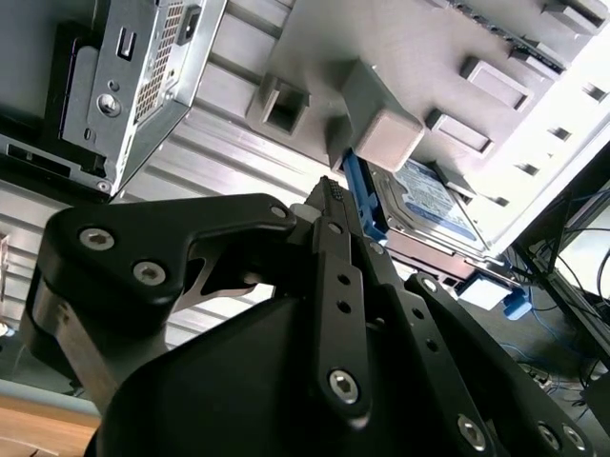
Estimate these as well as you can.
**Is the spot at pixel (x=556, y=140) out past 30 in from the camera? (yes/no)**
No.

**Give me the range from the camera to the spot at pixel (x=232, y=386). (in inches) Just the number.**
2.5

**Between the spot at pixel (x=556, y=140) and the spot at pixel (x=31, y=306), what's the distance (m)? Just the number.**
0.405

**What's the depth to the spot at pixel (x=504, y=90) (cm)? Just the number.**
30.4

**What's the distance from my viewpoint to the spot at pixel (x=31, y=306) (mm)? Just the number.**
82

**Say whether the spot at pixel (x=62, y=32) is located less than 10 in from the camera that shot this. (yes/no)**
Yes.

